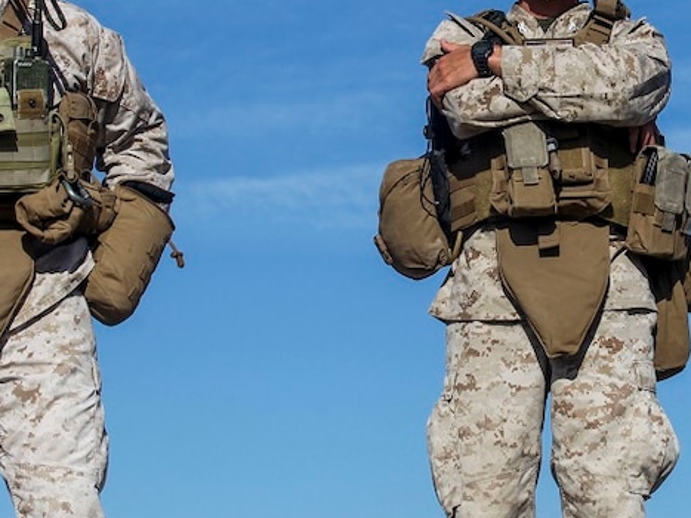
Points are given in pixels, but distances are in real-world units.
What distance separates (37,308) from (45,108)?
2.31ft

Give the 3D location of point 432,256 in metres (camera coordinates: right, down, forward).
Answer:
(0.32, -0.01, 7.63)

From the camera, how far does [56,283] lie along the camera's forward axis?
24.5 ft

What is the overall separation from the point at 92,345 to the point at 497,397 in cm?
148

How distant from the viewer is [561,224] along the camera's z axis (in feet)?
24.3

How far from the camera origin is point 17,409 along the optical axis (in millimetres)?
7377

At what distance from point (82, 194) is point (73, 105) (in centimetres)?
37

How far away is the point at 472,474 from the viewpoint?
24.2 ft

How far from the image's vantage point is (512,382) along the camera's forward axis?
7.42 metres

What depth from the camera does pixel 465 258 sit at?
7579mm

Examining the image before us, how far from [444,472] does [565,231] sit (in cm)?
98

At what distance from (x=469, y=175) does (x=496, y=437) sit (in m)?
0.96

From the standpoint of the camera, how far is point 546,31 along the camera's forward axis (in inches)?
302

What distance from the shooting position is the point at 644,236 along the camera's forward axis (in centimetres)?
745

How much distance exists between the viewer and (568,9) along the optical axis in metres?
7.75

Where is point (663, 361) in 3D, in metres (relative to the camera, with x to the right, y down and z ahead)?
(1.19, 0.38, 7.70)

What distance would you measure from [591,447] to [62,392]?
1876 millimetres

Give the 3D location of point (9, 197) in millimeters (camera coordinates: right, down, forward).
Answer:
(-1187, -217, 7481)
